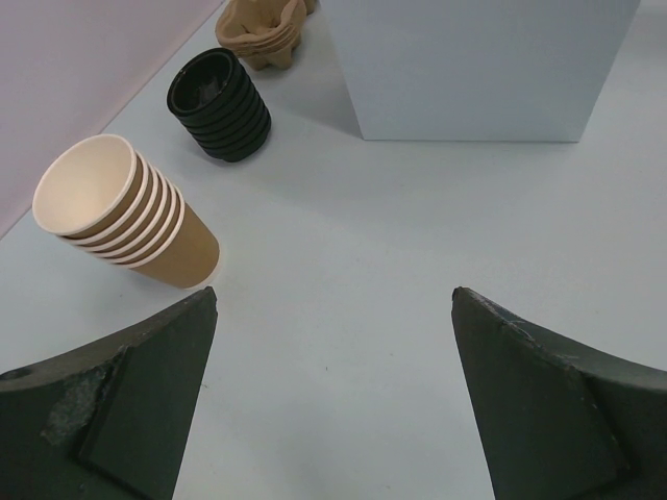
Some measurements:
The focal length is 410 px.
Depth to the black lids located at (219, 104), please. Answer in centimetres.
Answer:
approx. 40.6 cm
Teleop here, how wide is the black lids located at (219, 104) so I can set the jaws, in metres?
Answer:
approx. 0.116 m
